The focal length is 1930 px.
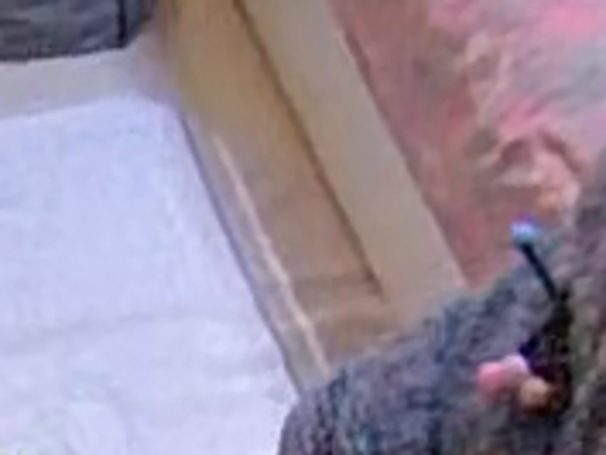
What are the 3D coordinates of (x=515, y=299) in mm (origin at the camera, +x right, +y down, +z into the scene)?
(41, 14, 382)

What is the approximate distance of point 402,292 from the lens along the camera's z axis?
6.792 feet

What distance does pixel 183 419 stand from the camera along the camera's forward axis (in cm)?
188.8

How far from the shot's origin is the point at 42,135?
2.123 m

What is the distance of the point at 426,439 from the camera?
0.386 m

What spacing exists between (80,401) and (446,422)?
60.61 inches

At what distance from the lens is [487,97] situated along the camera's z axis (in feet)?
5.139

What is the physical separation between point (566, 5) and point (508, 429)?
1325mm

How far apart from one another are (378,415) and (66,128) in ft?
5.717

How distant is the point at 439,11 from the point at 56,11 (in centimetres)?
90.9

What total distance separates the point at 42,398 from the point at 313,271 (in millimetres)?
348

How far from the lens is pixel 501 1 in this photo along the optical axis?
5.415 feet

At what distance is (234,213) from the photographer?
2.076 m

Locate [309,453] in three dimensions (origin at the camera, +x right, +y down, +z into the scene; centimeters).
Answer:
(0.1, 4.8, 40.8)

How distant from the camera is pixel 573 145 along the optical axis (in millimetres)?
1532

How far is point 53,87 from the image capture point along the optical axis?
2.203 m

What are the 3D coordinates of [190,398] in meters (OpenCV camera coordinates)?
(-0.112, 0.170, 1.905)
